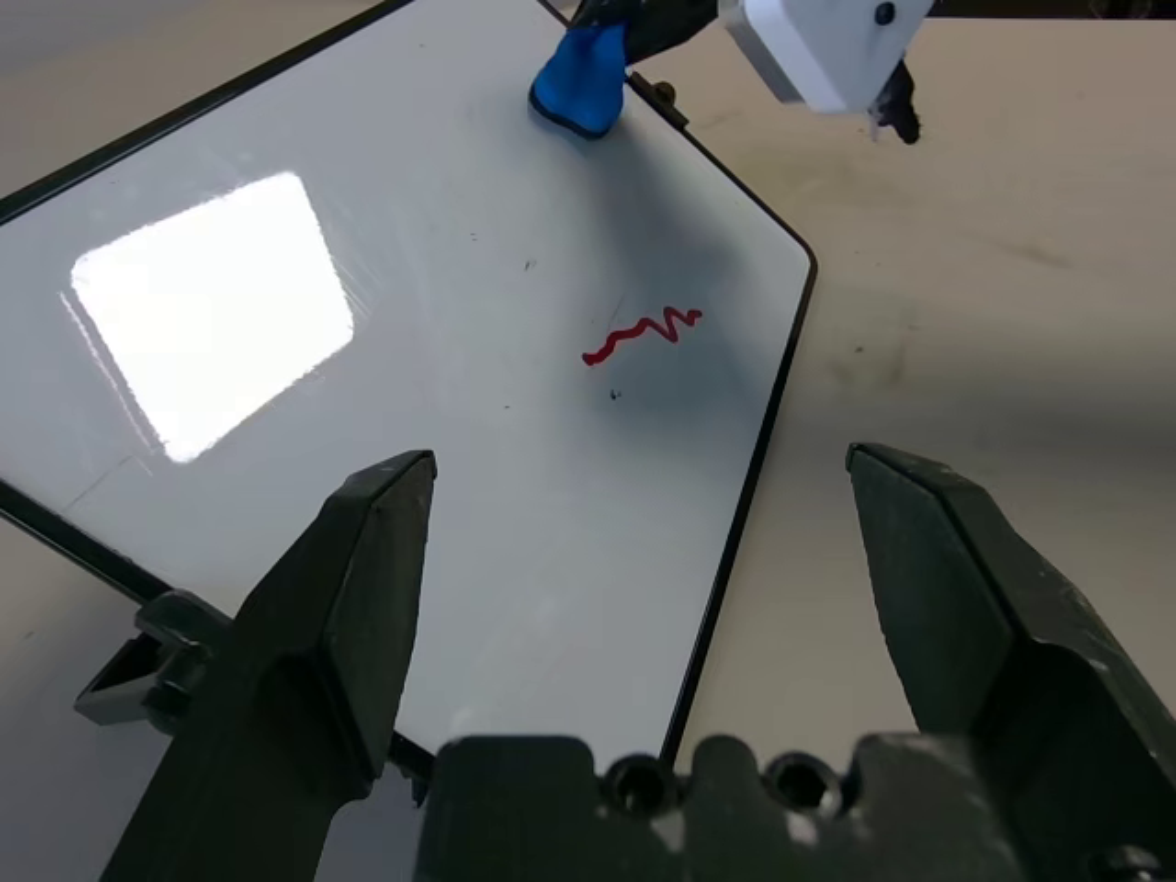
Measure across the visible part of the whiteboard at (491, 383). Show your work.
Actual size ≈ 20.1 cm
Edge pixels: (130, 154), (735, 538)
Size in pixels = √((735 - 130)² + (538 - 154)²) = 717 px
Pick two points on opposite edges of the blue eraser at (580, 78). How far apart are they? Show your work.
Actual size ≈ 3.4 cm
Edge pixels: (538, 74), (623, 82)
Size in pixels = √((623 - 538)² + (82 - 74)²) = 85 px
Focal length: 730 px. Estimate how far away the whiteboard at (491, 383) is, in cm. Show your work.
Depth = focal length × actual size / size in pixels = 730 × 20.1 / 717 = 20.5 cm
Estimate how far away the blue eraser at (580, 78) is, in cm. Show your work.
Depth = focal length × actual size / size in pixels = 730 × 3.4 / 85 = 29.2 cm
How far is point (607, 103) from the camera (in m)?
0.291
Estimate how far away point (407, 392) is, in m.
0.194
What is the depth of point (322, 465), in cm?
17.2
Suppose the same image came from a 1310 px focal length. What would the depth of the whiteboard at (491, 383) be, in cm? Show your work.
Depth = focal length × actual size / size in pixels = 1310 × 20.1 / 717 = 36.7 cm
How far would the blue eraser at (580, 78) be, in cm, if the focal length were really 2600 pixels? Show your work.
Depth = focal length × actual size / size in pixels = 2600 × 3.4 / 85 = 104.0 cm
